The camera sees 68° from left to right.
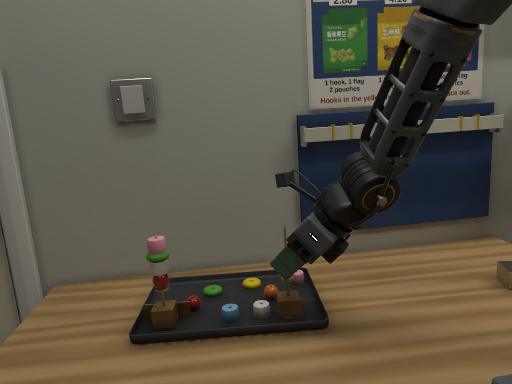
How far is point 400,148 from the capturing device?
19.38 inches

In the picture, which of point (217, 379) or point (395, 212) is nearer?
point (217, 379)

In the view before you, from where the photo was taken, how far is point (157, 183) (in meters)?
0.84

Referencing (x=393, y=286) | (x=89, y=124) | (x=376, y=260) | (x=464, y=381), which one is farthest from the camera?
(x=376, y=260)

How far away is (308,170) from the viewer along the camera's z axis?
872 mm

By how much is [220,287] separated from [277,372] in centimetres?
26.2

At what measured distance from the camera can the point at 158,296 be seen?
0.76m

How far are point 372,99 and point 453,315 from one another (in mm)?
485

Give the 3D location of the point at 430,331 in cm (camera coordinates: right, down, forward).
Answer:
(26.8, 21.5, 58.4)

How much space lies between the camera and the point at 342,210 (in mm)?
535

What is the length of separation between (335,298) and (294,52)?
52.3 centimetres

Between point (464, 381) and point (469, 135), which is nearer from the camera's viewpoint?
point (464, 381)

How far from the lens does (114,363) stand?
21.90 inches

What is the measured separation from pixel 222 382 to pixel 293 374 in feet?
0.31

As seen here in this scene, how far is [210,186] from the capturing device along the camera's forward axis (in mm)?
861

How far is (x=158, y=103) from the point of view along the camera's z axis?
32.05 inches

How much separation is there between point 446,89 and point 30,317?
0.78 meters

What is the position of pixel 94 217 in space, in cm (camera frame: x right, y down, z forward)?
(-35.7, 5.6, 84.0)

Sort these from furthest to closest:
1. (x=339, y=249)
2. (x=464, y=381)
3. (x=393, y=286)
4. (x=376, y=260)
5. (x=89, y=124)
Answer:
(x=376, y=260)
(x=89, y=124)
(x=393, y=286)
(x=339, y=249)
(x=464, y=381)

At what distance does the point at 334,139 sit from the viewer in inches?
32.58

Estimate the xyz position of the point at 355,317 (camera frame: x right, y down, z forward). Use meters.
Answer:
(0.167, 0.211, 0.638)

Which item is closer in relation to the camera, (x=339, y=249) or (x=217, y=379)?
(x=217, y=379)

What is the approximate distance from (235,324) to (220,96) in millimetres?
473
